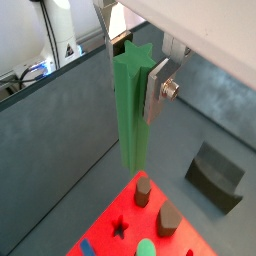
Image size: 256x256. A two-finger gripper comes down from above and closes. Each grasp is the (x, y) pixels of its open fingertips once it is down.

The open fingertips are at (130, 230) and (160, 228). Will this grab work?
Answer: No

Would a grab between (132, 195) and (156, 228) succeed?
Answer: No

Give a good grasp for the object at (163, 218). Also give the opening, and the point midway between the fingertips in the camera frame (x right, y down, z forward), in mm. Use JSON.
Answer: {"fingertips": [[153, 210], [179, 238]], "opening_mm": 63, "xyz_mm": [84, 146, 319]}

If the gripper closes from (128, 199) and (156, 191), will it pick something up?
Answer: Yes

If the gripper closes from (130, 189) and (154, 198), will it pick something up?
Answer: Yes

